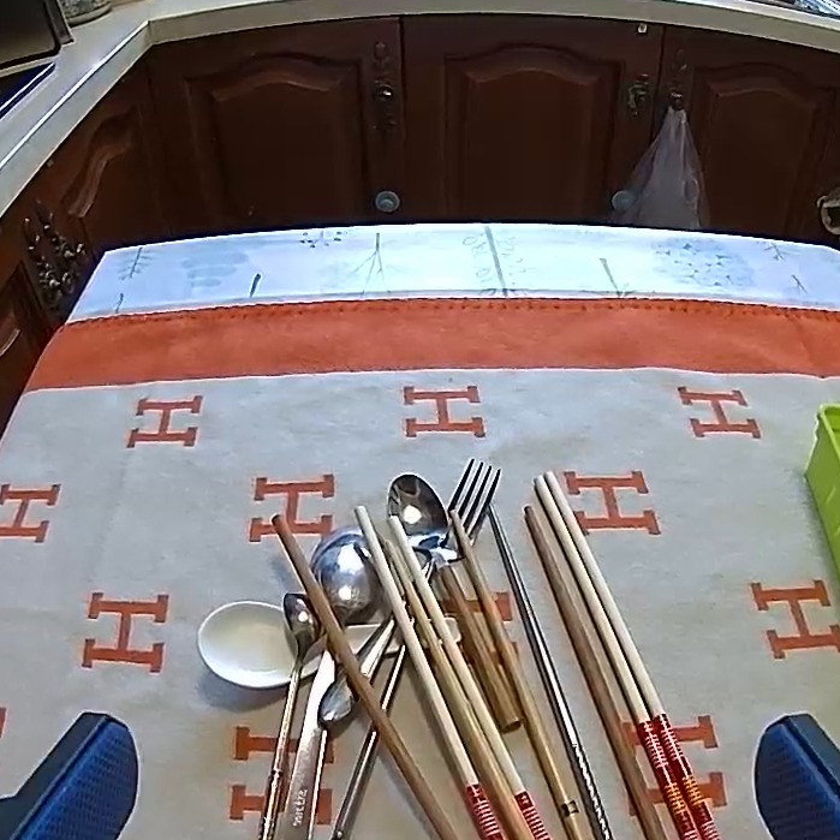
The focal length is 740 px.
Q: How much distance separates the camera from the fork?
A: 0.401 m from the camera.
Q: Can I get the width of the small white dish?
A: About 0.043 m.
